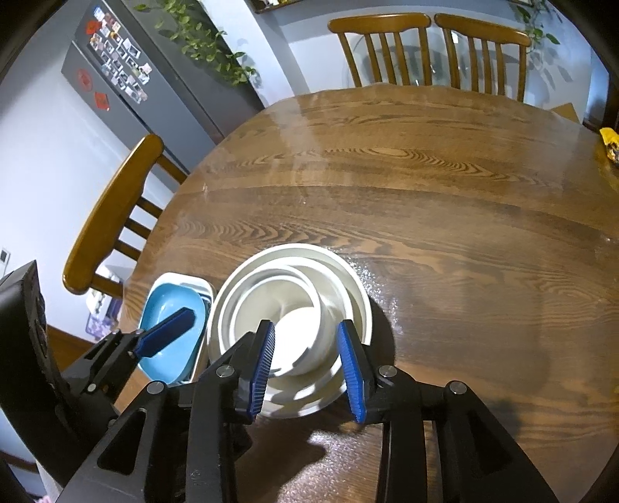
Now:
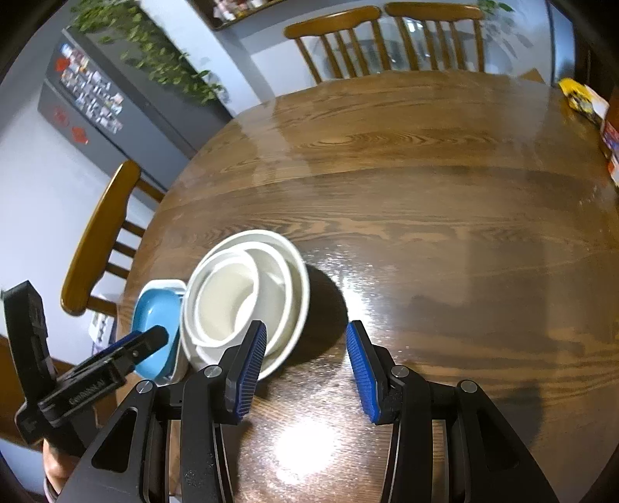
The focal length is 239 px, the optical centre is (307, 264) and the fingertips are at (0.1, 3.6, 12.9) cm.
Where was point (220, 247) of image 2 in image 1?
[262, 256]
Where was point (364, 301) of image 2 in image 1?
[412, 336]
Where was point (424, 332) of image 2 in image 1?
[462, 372]
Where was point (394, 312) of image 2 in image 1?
[440, 350]
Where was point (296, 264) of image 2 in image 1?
[354, 289]
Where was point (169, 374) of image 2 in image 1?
[186, 378]
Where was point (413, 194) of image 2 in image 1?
[468, 228]
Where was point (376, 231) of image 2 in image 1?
[430, 261]
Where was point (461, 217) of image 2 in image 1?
[511, 261]
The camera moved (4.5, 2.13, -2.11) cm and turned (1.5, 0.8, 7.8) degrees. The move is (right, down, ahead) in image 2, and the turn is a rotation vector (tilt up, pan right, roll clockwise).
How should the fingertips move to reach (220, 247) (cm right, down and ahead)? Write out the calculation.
Same point in image 1: (262, 256)
Lens distortion: too large to triangulate
Depth ≈ 23.3 cm
Right of the camera ≈ -8.9 cm
Down from the camera ≈ -1.7 cm
From the fingertips = (right, down, depth) - fingertips = (-8.9, -1.7, 23.3) - (0.1, 3.6, 12.9) = (-9.0, -5.3, 10.4) cm
Between the fingers? no
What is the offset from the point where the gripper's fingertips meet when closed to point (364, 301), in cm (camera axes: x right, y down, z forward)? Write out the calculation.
Same point in image 1: (412, 336)
Lens distortion: too large to triangulate
Depth ≈ 21.1 cm
Right of the camera ≈ 5.2 cm
Down from the camera ≈ 3.4 cm
From the fingertips = (right, down, depth) - fingertips = (5.2, 3.4, 21.1) - (0.1, 3.6, 12.9) = (5.1, -0.2, 8.2) cm
Between the fingers? no
